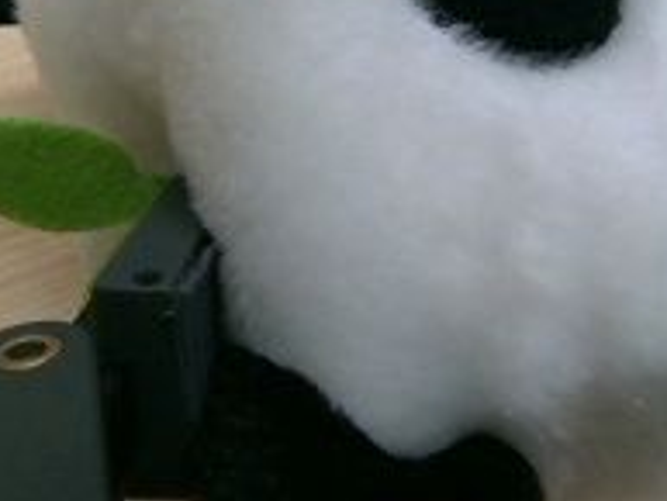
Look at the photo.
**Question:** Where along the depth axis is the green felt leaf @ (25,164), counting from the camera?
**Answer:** About 10.4 cm

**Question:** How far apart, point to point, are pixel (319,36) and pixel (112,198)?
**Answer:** About 4.8 cm

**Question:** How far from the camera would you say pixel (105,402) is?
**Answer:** About 7.2 cm

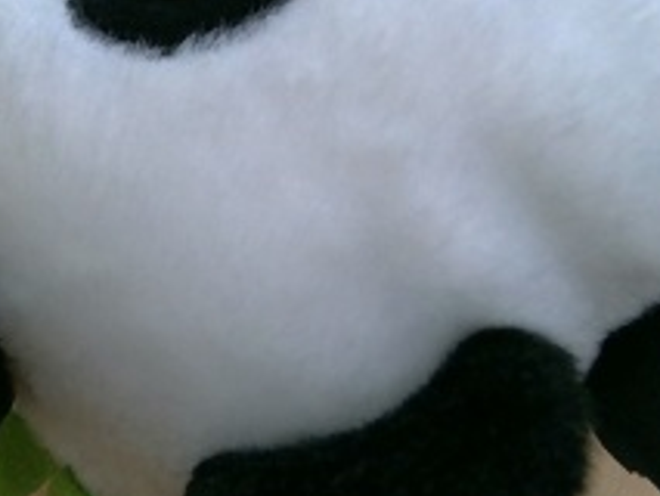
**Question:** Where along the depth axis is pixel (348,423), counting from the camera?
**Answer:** About 8.3 cm

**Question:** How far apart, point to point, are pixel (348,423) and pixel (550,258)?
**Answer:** About 3.0 cm

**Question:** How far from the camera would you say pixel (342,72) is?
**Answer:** About 7.9 cm

